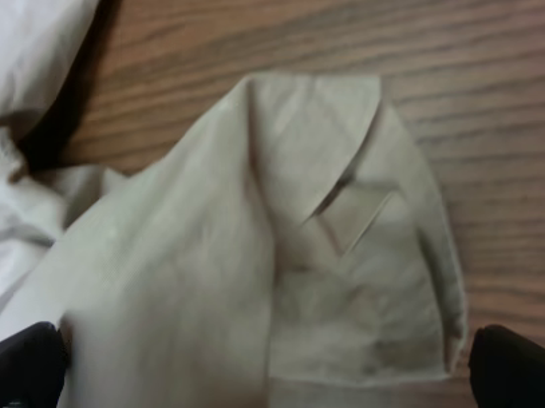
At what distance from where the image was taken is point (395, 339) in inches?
7.17

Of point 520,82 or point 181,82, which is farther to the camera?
point 181,82

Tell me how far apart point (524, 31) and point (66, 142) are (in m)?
0.222

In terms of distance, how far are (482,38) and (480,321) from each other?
0.119 metres

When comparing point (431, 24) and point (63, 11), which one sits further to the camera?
point (63, 11)

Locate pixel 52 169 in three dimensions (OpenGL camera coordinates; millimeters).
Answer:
(-116, 19, -227)

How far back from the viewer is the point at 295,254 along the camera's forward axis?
193mm

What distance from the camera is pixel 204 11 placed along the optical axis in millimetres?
208

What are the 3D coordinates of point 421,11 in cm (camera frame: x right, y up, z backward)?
(6.5, 8.4, -18.6)

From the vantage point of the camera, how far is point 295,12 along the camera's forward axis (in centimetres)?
19.8

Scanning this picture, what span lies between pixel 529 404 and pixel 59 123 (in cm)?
23.1

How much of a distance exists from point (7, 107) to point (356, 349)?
0.183m

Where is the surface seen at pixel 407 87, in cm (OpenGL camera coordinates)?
(5.9, 5.1, -18.8)

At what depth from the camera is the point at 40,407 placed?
87mm

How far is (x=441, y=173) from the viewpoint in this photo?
7.27 inches

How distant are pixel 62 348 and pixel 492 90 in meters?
0.180

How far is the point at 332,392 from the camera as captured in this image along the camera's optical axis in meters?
0.195

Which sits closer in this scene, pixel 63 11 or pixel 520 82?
pixel 520 82

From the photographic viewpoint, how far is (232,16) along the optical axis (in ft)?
0.674

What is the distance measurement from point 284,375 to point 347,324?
0.126ft

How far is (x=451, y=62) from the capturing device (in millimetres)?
183
